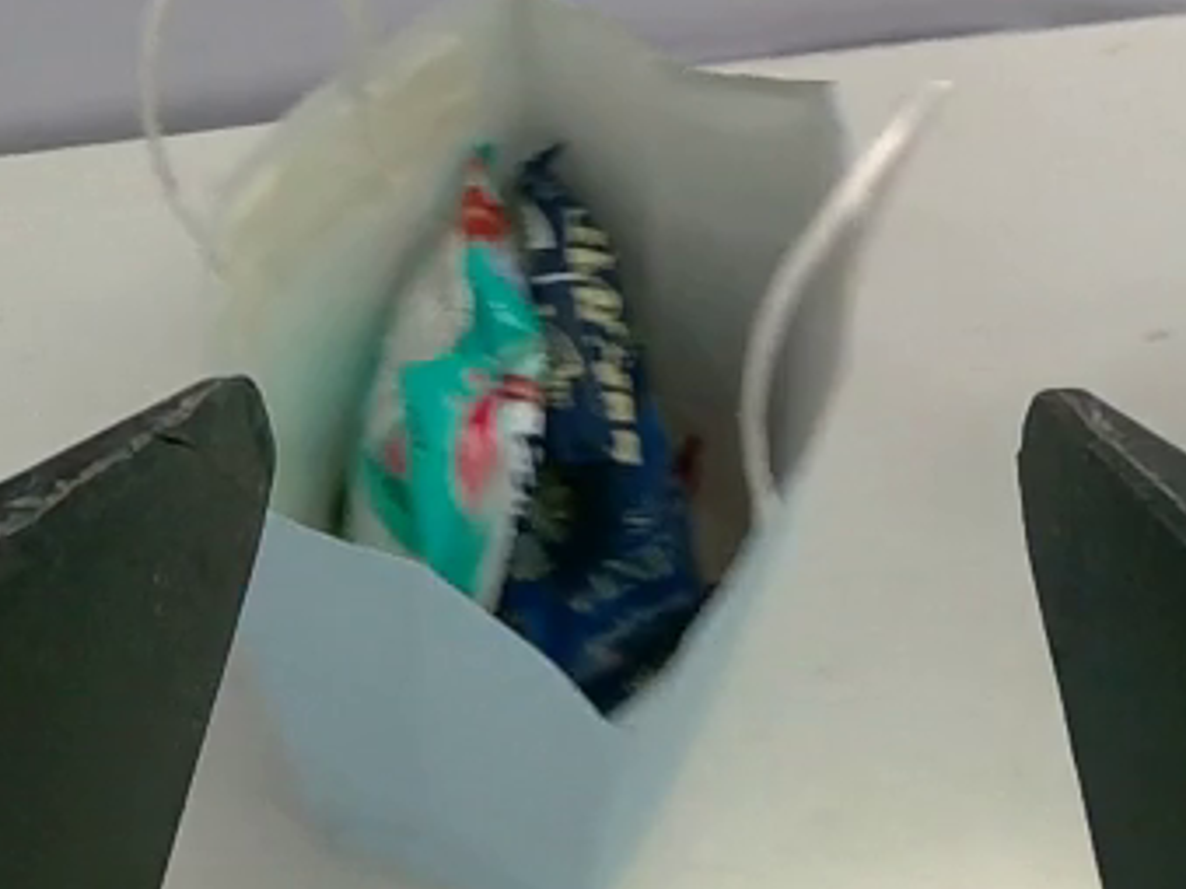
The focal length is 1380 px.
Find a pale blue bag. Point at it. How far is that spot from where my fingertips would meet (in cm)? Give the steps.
Where the fingertips would meet: pixel (638, 416), depth ~ 14.9 cm
Pale blue bag: pixel (453, 757), depth ~ 36.6 cm
Ahead = object depth - fingertip depth = 36.6 - 14.9 = 21.7 cm
Right of the fingertips ~ -5.7 cm
Down from the fingertips ~ 11.6 cm
Straight-line distance = sqrt(ahead**2 + right**2 + down**2) = sqrt(21.7**2 + (-5.7)**2 + 11.6**2) = 25.3 cm
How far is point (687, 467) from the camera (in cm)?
59.4
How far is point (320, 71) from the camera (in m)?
0.721
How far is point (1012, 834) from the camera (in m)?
0.539
